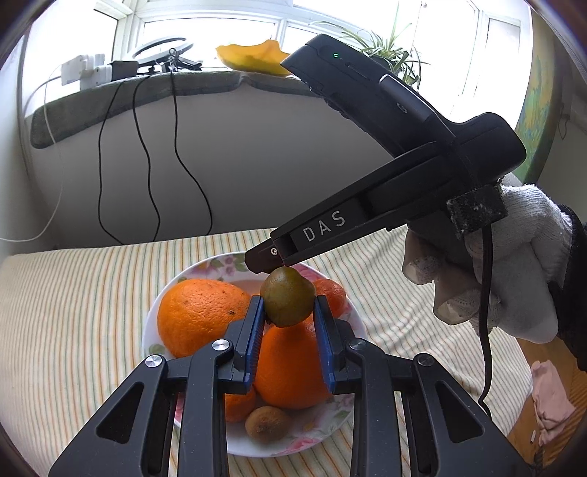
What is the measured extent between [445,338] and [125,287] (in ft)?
1.214

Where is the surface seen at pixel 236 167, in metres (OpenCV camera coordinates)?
(-0.097, -0.140, 0.389)

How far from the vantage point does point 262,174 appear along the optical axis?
41.9cm

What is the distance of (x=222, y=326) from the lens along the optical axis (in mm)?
119

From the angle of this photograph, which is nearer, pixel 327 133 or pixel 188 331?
pixel 188 331

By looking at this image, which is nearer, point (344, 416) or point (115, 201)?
point (344, 416)

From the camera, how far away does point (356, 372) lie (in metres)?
0.065

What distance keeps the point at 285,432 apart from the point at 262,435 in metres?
0.014

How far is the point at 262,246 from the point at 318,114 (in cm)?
33.1

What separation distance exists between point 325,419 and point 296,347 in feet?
0.210

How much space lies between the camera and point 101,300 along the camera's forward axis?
16.7 cm

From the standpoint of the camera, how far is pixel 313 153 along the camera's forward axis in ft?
1.384

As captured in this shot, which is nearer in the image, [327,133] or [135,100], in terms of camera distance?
[135,100]

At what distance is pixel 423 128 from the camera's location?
0.064m

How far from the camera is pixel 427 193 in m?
0.065

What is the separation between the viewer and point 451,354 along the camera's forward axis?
0.190 m

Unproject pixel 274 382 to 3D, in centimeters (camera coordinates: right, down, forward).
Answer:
(-0.9, 8.1, 11.5)

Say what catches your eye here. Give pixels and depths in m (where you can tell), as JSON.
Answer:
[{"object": "flowered plate", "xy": [332, 428], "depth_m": 0.112}, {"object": "ring light", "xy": [163, 48]}, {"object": "potted plant", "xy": [385, 51]}, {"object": "greenish-brown kiwi", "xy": [288, 296], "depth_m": 0.106}]
